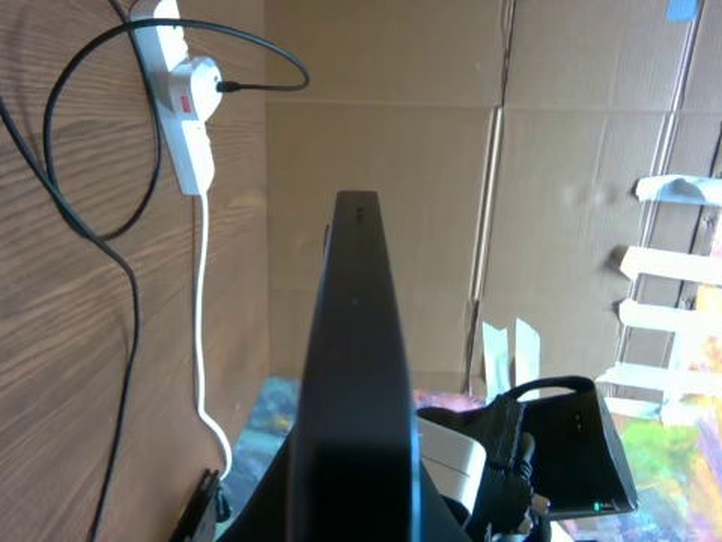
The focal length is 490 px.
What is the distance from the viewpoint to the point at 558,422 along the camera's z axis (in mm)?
252

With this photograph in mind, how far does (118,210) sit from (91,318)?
0.100 meters

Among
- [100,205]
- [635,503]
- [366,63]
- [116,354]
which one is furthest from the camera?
[366,63]

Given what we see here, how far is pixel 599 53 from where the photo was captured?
0.891 meters

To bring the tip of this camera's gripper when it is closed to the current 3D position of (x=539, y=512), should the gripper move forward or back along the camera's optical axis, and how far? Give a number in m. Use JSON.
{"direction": "forward", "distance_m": 0.149}

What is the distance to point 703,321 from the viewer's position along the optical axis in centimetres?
102.8

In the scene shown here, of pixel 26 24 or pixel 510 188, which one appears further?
pixel 510 188

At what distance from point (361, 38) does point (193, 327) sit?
0.611 metres

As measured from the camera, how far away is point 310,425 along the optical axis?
60mm

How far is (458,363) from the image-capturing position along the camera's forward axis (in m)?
1.069

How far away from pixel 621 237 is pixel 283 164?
67.3 cm

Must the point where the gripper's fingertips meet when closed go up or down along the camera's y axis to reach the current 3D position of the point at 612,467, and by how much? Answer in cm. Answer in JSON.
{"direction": "down", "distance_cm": 5.7}

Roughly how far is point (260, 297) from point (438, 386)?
436 mm

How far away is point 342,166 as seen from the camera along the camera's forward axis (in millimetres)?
959

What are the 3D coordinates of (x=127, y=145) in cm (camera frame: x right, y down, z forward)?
(-21.4, -11.5, 43.1)

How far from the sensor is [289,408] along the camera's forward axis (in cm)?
112.0

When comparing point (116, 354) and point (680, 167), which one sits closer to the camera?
point (116, 354)

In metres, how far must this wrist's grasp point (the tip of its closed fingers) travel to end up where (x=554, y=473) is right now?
0.193

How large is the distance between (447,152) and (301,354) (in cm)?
52.3

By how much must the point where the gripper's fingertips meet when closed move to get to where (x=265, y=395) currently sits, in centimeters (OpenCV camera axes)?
(-21.3, 25.1, 101.4)

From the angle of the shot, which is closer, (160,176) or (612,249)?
(160,176)

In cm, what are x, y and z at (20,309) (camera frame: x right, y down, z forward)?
(-22.6, 2.5, 30.7)

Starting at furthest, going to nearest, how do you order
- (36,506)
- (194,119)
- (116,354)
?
(194,119), (116,354), (36,506)

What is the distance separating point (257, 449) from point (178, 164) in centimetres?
83.5

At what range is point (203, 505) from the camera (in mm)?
639

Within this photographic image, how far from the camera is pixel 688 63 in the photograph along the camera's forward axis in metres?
0.891

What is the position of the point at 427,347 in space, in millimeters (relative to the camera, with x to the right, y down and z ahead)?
(141, 163, 1060)
